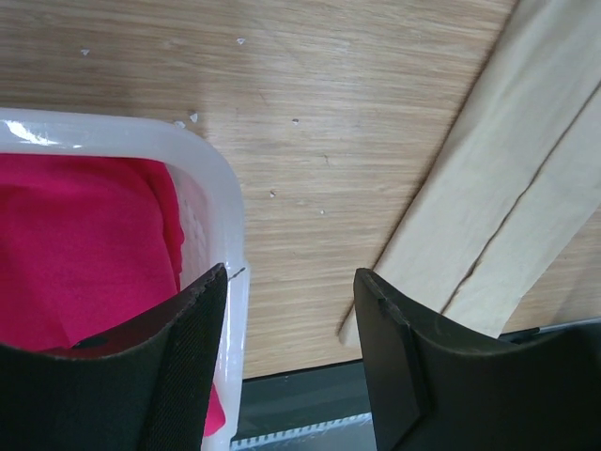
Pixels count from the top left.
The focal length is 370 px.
Is the spot at x=389, y=77 or is the spot at x=114, y=344 the farther one from the camera?
The spot at x=389, y=77 lies farther out.
Estimate the camera's range to the spot at x=496, y=266. Measure in inches.
It's 15.7 inches away.
From the camera, how far is the spot at x=533, y=24? Measure in inches.
The depth is 10.0 inches.
what is distance between the spot at x=197, y=54 and the spot at x=114, y=344
Measure in inches.
Close to 7.1 inches.
What is the true 3D distance from the spot at x=210, y=259 to the spot at x=496, y=266? Measure in inches.
About 13.7 inches.
how about the spot at x=210, y=259, is it farther than 3 inches from the camera
yes
